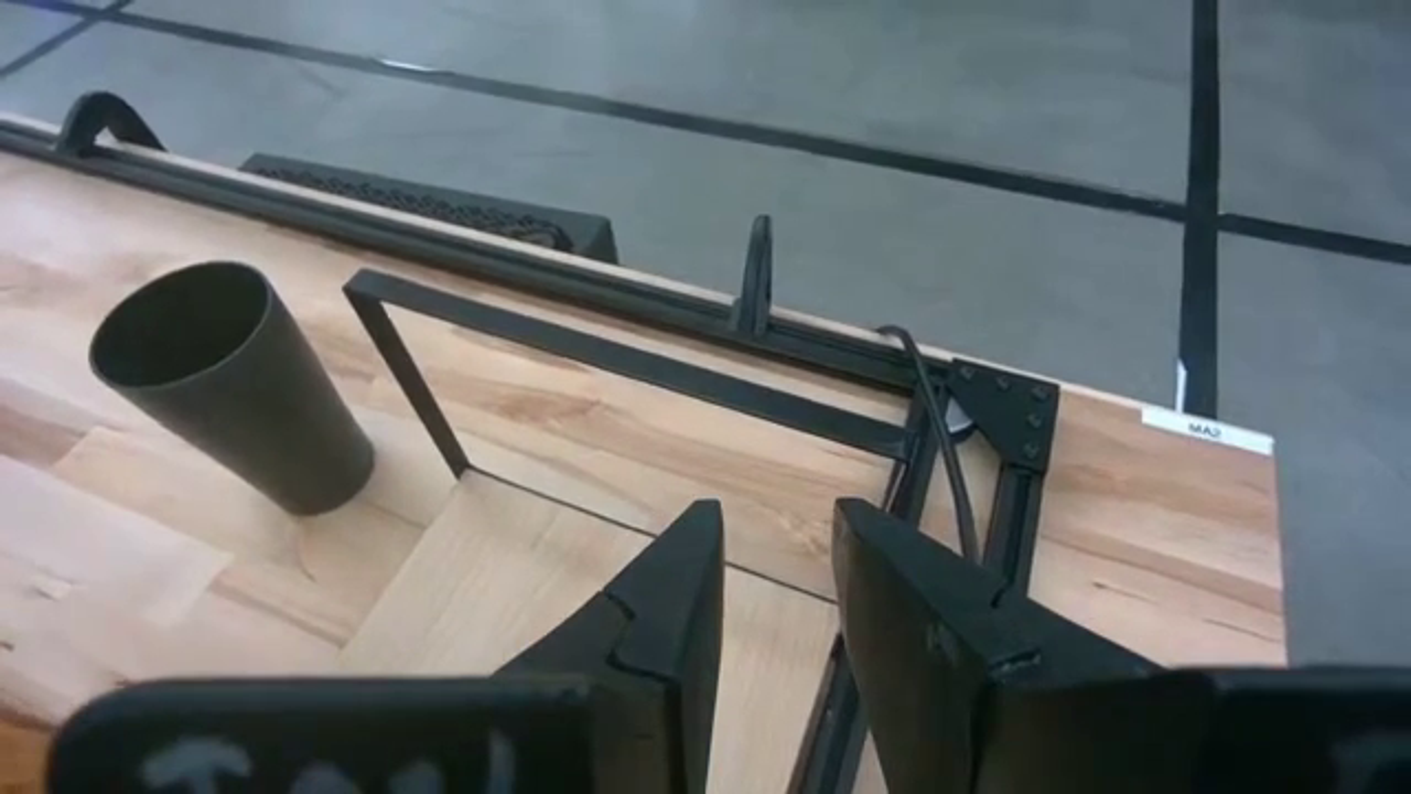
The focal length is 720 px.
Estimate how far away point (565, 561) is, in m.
0.332
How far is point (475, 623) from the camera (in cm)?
31.6
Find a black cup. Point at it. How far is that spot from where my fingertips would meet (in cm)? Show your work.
Where the fingertips would meet: at (776, 522), depth ≈ 10.9 cm
Black cup: at (228, 387), depth ≈ 30.6 cm
Forward = object depth − fingertip depth = 30.6 − 10.9 = 19.7 cm
Right of the fingertips ≈ -21.8 cm
Down from the fingertips ≈ -2.4 cm
Total distance = √(forward² + right² + down²) = √(19.7² + (-21.8)² + (-2.4)²) = 29.5 cm
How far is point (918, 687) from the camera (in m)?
0.073
